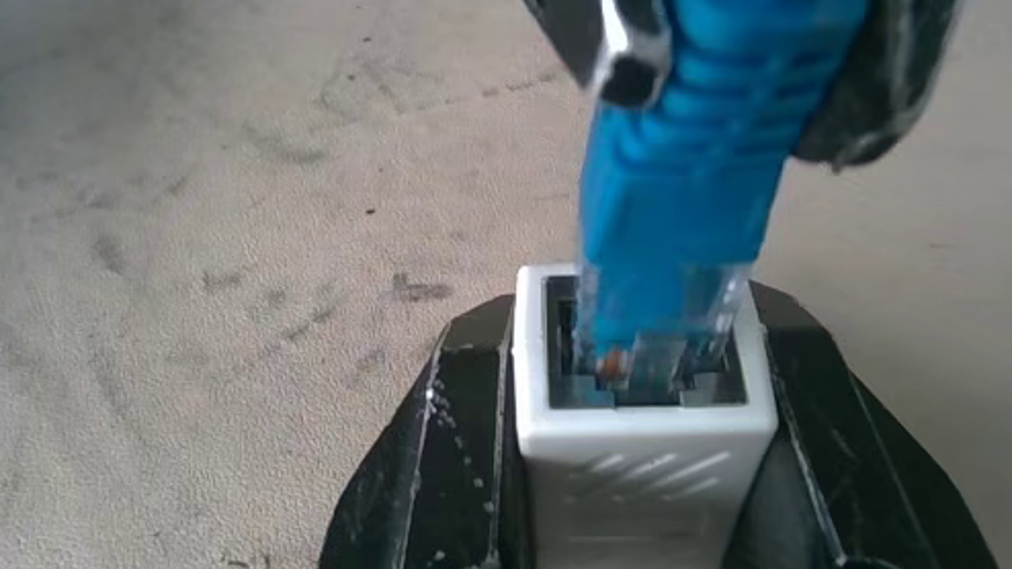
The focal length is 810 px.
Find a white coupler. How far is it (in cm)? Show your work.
Position in the image: (644, 447)
Opposite edges: (517, 427), (777, 427)
Size in the image = 777 - 517 = 260 px
Actual size ≈ 2.3 cm
Depth = focal length · actual size / size in the image = 810 · 2.3 / 260 = 7.2 cm
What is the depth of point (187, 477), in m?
0.098
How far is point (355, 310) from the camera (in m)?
0.114
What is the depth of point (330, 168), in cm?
13.0
